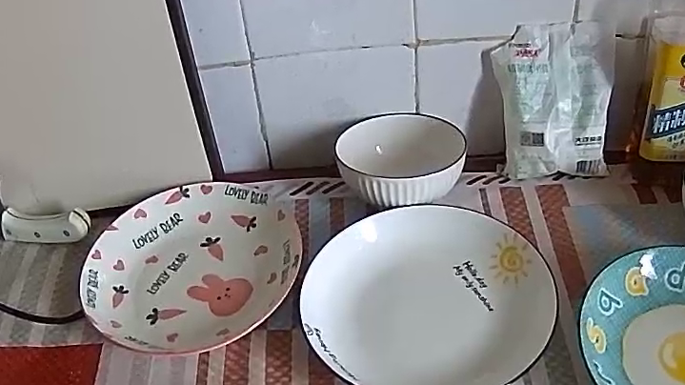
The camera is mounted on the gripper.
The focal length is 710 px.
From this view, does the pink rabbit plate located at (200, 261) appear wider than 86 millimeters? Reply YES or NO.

YES

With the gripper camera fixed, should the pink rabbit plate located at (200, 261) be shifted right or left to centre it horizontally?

right

